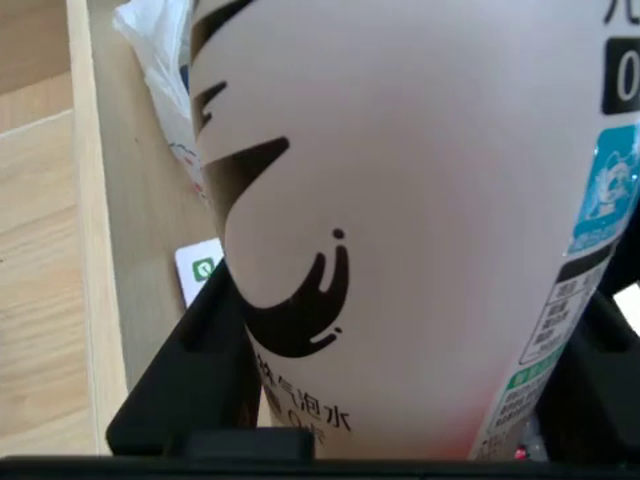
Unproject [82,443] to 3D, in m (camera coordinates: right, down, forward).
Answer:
(-0.136, 0.117, 0.261)

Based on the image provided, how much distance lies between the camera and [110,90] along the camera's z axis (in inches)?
15.05

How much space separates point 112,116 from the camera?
369mm

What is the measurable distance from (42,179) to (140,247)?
102 mm

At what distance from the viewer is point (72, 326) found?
0.959 ft

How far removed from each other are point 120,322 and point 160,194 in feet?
0.539

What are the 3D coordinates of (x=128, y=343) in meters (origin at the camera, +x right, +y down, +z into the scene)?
(-0.113, 0.061, 0.268)

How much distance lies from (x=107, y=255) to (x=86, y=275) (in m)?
0.017

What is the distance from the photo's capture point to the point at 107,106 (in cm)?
36.6

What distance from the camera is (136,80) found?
0.447 metres

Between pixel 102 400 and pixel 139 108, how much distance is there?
0.937 ft

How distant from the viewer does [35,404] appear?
27.4cm

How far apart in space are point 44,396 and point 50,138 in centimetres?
21.1

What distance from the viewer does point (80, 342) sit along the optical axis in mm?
286

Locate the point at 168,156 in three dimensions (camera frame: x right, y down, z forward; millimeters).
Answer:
(-153, -85, 458)

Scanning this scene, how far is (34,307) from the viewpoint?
30.3cm

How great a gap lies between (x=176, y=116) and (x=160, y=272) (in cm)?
15.7

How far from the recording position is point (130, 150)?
37.7 centimetres
